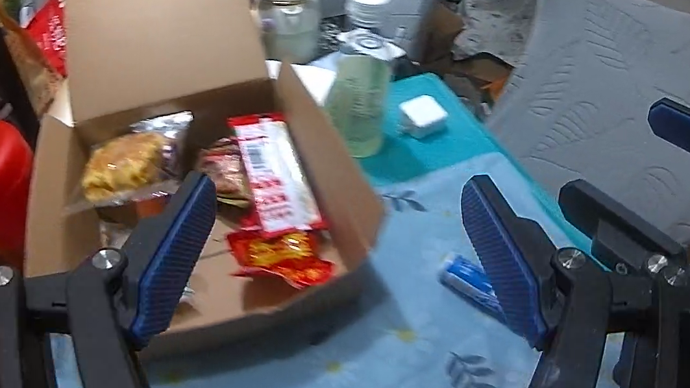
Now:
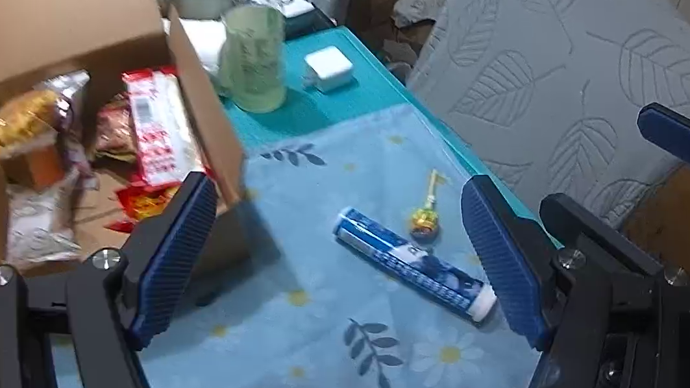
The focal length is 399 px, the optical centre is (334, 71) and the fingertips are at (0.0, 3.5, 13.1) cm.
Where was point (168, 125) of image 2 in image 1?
[281, 172]
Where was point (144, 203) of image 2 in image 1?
[260, 249]
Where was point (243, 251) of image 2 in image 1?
[354, 292]
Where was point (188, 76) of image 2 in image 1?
[302, 124]
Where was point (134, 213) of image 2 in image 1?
[248, 257]
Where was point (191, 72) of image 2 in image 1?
[306, 121]
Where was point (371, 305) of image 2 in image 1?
[470, 339]
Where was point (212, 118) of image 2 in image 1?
[342, 174]
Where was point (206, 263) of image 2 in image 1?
[318, 303]
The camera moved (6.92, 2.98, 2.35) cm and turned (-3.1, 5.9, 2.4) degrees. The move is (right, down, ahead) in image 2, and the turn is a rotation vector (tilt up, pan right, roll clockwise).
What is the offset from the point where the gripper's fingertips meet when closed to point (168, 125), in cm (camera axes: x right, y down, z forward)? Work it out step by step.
Match in image 1: (281, 172)
Lens distortion: too large to triangulate
Depth: about 34.8 cm
Right of the camera: about -15.5 cm
Down from the camera: about 5.1 cm
Offset = (right, down, depth) - fingertips = (-15.5, 5.1, 34.8) - (0.0, 3.5, 13.1) = (-15.5, 1.6, 21.7) cm
Would closing now pinch that exact spot? no
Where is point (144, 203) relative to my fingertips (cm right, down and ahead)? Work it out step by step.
Match in image 1: (260, 249)
Lens distortion: too large to triangulate
Depth: about 30.0 cm
Right of the camera: about -16.2 cm
Down from the camera: about 11.3 cm
Offset = (right, down, depth) - fingertips = (-16.2, 11.3, 30.0) - (0.0, 3.5, 13.1) = (-16.2, 7.8, 16.9) cm
Would closing now pinch that exact spot? no
